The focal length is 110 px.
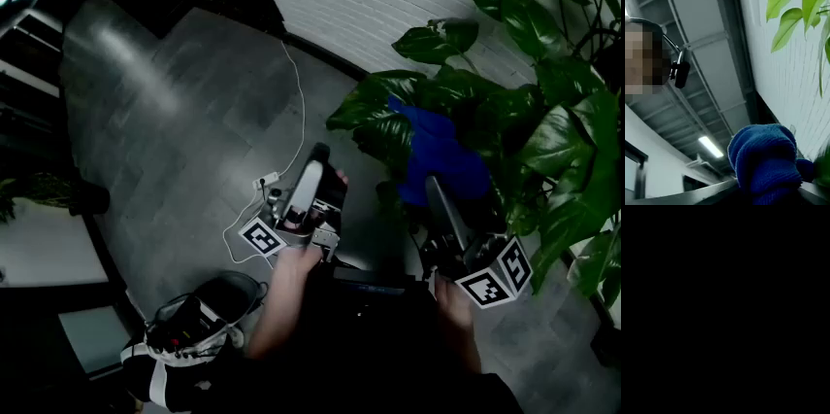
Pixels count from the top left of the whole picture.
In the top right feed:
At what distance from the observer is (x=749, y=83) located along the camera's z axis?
8.746 feet

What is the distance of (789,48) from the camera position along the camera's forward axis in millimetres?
961

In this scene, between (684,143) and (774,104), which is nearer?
(774,104)

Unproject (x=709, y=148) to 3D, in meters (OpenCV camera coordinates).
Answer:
(-0.596, 1.383, 3.473)

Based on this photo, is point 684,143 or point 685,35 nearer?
point 685,35

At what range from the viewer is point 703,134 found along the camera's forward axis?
10.268 ft

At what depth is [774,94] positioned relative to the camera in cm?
162.6

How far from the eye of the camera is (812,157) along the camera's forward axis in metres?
0.944

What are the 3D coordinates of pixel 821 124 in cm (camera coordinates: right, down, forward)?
(77.2, 16.2, 73.9)

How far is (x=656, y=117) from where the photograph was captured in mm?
2524

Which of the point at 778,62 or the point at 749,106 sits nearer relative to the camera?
the point at 778,62

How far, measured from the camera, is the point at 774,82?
60.35 inches

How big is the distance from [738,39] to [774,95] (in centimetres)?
126.0

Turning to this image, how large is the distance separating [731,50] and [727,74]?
417mm

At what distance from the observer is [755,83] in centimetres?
259.9

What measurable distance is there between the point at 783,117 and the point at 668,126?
255.7 cm

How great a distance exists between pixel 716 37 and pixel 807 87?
1.482m
